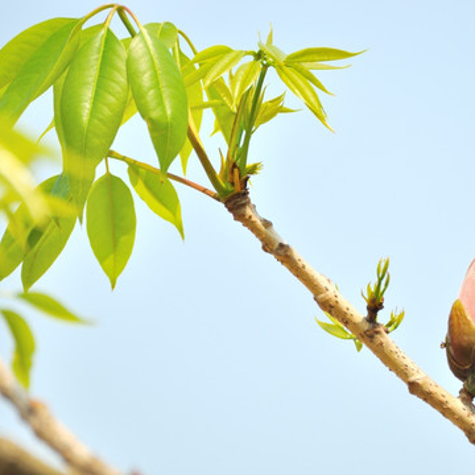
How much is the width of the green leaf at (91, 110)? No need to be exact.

1 inch

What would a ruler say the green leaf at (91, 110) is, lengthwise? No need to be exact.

3 inches

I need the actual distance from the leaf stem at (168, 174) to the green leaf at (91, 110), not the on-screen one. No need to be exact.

3 inches

